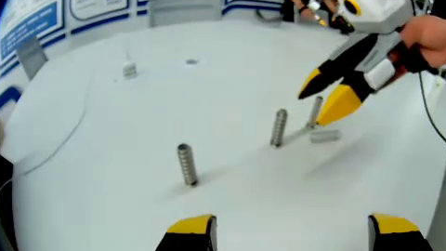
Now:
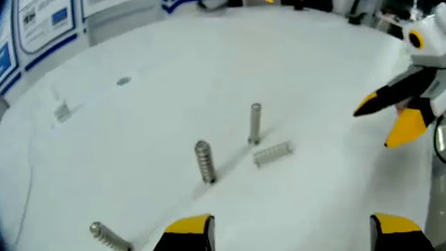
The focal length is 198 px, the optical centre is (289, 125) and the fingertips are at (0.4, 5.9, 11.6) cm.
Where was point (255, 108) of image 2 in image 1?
[318, 100]
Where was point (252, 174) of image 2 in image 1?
[307, 148]
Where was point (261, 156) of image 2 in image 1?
[315, 137]
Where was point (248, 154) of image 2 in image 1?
[306, 133]
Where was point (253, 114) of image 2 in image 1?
[315, 104]
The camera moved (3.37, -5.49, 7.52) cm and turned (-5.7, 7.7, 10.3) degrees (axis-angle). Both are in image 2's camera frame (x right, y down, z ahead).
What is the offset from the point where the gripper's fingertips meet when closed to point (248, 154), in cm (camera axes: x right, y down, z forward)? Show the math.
In image 1: (306, 133)
Lens distortion: small
With the camera's turn undone = (306, 133) rotated by (5.7, -7.7, -10.3) degrees = (279, 113)
Parallax in y = 113 - 154 = -41 px
Pixels from centre = 113 - 125 = -12 px
Depth = (focal length * move down - pixels from centre * move ahead) / parallax = (198 * (-5.49) - (-12) * 7.52) / (-41) = (-1087.02 - (-90.24)) / (-41) = -996.78 / (-41) = 24.3 cm
Right of the camera ≈ -5.2 cm
Down from the camera ≈ 3.7 cm
From the fingertips = (right, down, depth) - fingertips = (-5.2, 3.7, 24.3) - (0.4, 5.9, 11.6) = (-5.6, -2.2, 12.7) cm
Would closing now pinch that exact spot? no
